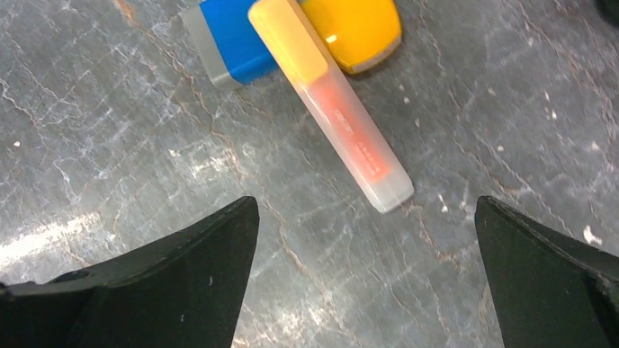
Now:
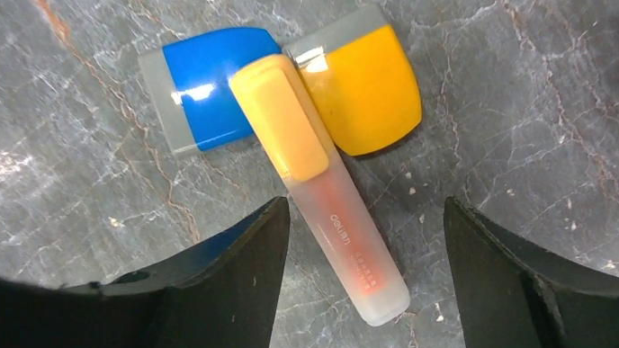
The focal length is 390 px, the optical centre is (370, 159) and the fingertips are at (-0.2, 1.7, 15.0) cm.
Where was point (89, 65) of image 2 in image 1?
[149, 35]
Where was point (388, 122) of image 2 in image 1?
[374, 36]
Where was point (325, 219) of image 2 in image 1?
[330, 114]
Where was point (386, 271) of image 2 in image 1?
[388, 160]
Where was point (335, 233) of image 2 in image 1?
[339, 125]
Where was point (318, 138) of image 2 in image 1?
[317, 48]
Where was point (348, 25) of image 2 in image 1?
out of view
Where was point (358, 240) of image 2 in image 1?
[360, 132]
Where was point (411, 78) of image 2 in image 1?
[389, 2]
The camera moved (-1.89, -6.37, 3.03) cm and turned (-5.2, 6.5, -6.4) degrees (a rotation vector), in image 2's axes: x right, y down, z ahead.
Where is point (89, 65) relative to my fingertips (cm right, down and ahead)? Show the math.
Match in image 1: (149, 35)
Lens distortion: small
Corrected for the turn = (149, 35) rotated by (5.2, -6.5, 6.4) degrees = (96, -46)
Disparity in y = -46 - 65 = -111 px
Pixels from centre = -46 - 159 = -205 px
Depth = (focal length * move down - pixels from centre * move ahead) / disparity = (390 * (-6.37) - (-205) * 3.03) / (-111) = (-2484.3 - (-621.15)) / (-111) = -1863.15 / (-111) = 16.8 cm
Right of the camera: about -12.3 cm
Down from the camera: about -4.1 cm
Offset = (right, down, depth) - fingertips = (-12.3, -4.1, 16.8) - (-0.2, 1.7, 15.0) = (-12.1, -5.8, 1.8) cm
If I closed now, would that point be between the fingertips? no
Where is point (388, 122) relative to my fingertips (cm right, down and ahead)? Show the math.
Match in image 1: (374, 36)
Lens distortion: small
Corrected for the turn = (374, 36) rotated by (5.2, -6.5, 6.4) degrees = (345, -6)
Disparity in y = -6 - 122 = -128 px
Pixels from centre = -6 - 159 = -165 px
Depth = (focal length * move down - pixels from centre * move ahead) / disparity = (390 * (-6.37) - (-165) * 3.03) / (-128) = (-2484.3 - (-499.95)) / (-128) = -1984.35 / (-128) = 15.5 cm
Right of the camera = (x - centre x) * depth / focal length = (388 - 370) * 15.5 / 390 = 0.7 cm
Down from the camera = (y - centre y) * depth / focal length = (122 - 159) * 15.5 / 390 = -1.5 cm
Offset = (right, down, depth) - fingertips = (0.7, -1.5, 15.5) - (-0.2, 1.7, 15.0) = (0.9, -3.2, 0.5) cm
If I closed now, would that point be between the fingertips? no
